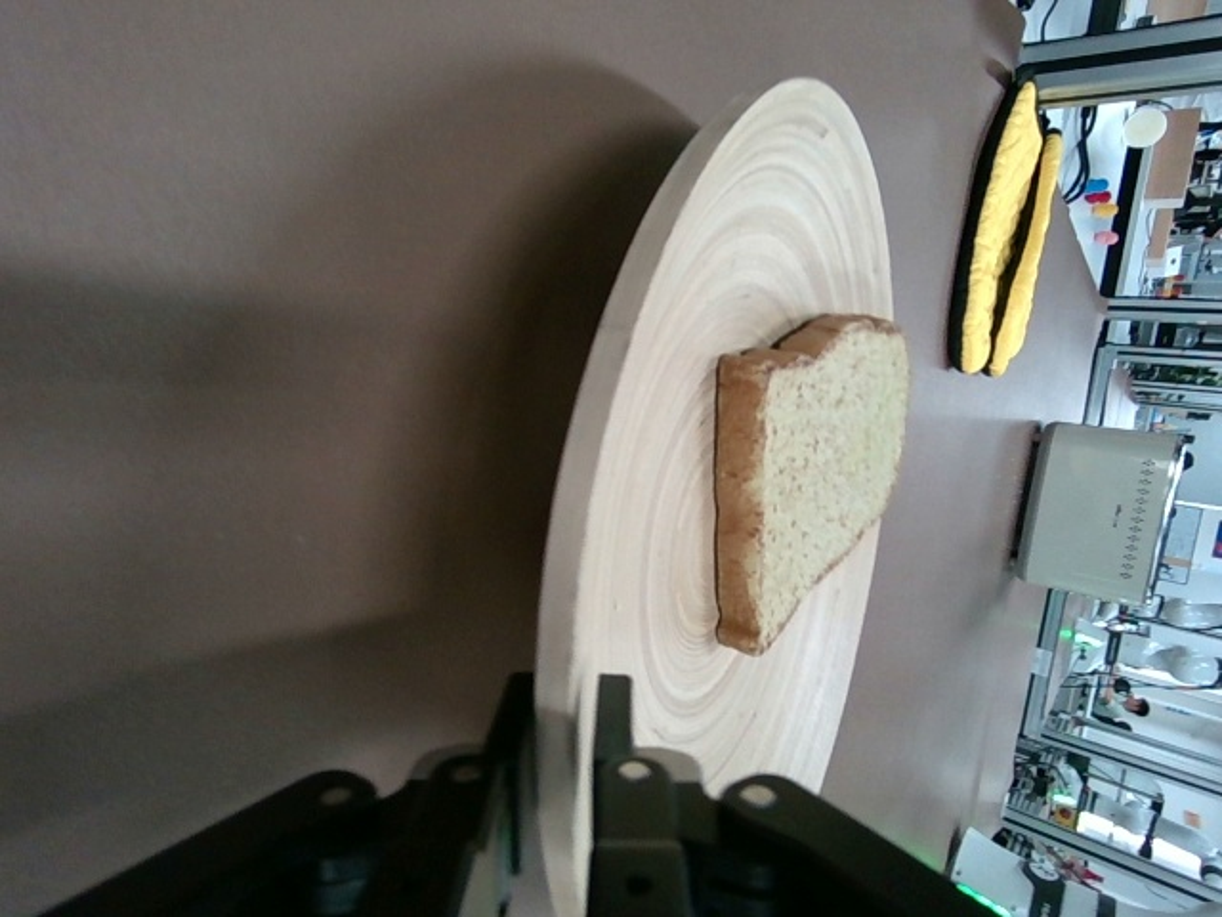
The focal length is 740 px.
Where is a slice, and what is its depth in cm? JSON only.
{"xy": [812, 409], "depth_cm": 27.7}
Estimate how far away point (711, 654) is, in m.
0.283
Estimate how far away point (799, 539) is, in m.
0.288
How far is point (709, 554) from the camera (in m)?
0.271
